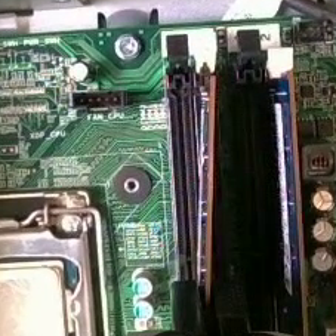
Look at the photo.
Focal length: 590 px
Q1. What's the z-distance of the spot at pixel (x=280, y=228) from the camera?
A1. 16.0 cm

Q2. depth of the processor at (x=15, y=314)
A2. 18.7 cm

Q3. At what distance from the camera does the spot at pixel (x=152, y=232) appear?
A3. 18.8 cm

